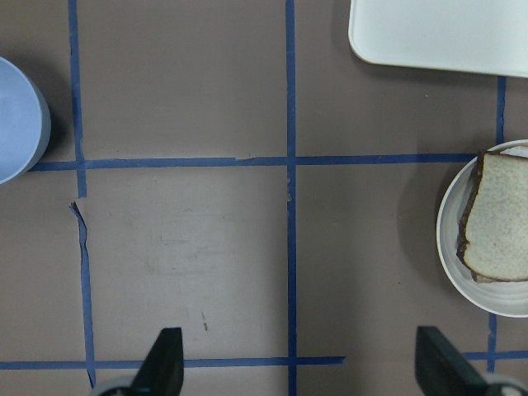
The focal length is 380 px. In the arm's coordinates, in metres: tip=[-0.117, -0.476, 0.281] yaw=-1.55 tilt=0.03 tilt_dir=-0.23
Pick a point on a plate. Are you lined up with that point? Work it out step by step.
Plate: at (505, 299)
Spot straight below the gripper: (275, 230)
Offset right in the picture ≈ 0.271 m
Offset up in the picture ≈ -0.085 m
Picture right, in the arm's axes = (cos(yaw), sin(yaw)) = (cos(-1.55), sin(-1.55)) = (0.021, -1.000)
Picture up, in the arm's axes = (-sin(yaw), cos(yaw)) = (1.000, 0.021)
Move = offset right × picture right + offset up × picture up = 0.271 × (0.021, -1.000) + (-0.085) × (1.000, 0.021) = (-0.079, -0.273) m
Target = tip + move = (-0.117, -0.476) + (-0.079, -0.273) = (-0.196, -0.749) m
Distance to move = √((-0.079)² + (-0.273)²) = 0.284 m
Lined up (within 0.02 m)? 0.284 ≥ 0.02, so no
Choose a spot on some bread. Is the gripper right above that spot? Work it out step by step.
Bread: at (493, 222)
Spot straight below the gripper: (275, 230)
Offset right in the picture ≈ 0.239 m
Offset up in the picture ≈ 0.011 m
Picture right, in the arm's axes = (cos(yaw), sin(yaw)) = (cos(-1.55), sin(-1.55)) = (0.021, -1.000)
Picture up, in the arm's axes = (-sin(yaw), cos(yaw)) = (1.000, 0.021)
Move = offset right × picture right + offset up × picture up = 0.239 × (0.021, -1.000) + 0.011 × (1.000, 0.021) = (0.016, -0.239) m
Target = tip + move = (-0.117, -0.476) + (0.016, -0.239) = (-0.101, -0.715) m
Distance to move = √(0.016² + (-0.239)²) = 0.240 m
Lined up (within 0.02 m)? 0.240 ≥ 0.02, so no
